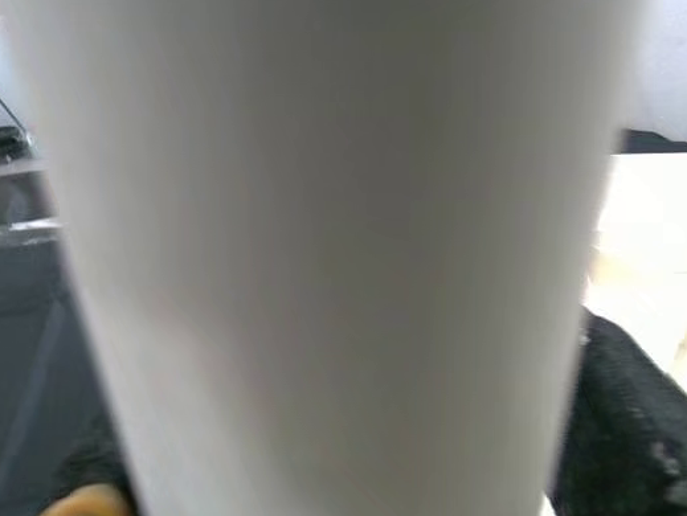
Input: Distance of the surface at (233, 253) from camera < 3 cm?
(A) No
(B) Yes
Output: (A) No
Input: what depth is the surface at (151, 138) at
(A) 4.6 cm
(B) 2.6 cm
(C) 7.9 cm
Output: (A) 4.6 cm
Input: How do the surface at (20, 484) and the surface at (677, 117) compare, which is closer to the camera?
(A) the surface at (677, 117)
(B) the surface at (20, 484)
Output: (B) the surface at (20, 484)
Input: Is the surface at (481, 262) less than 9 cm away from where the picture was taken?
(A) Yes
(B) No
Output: (A) Yes
